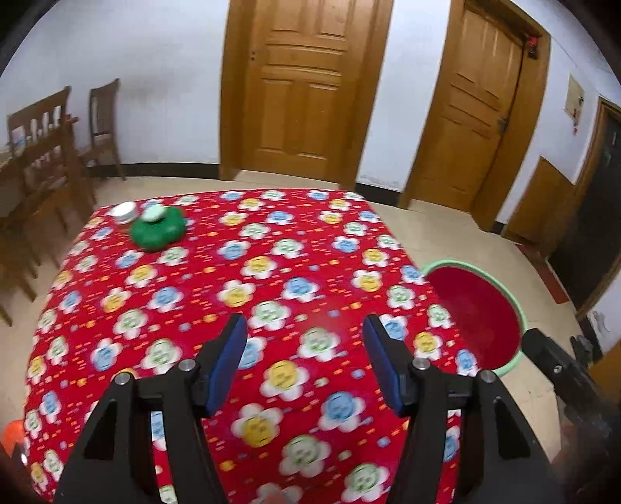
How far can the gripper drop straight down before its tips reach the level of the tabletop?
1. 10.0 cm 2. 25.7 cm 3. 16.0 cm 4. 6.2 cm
1. 10.0 cm

